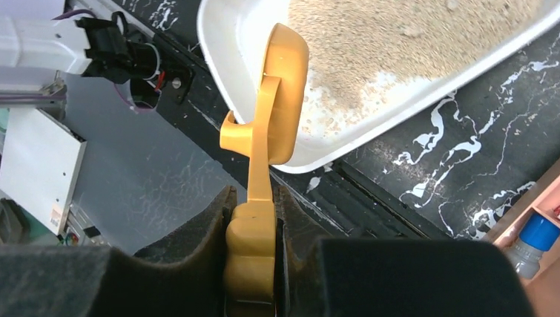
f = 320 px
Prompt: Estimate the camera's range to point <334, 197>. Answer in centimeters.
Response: 45.4 cm

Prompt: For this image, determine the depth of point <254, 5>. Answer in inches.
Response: 18.3 in

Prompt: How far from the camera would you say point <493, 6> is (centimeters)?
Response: 31.9 cm

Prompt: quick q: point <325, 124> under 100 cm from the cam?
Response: yes

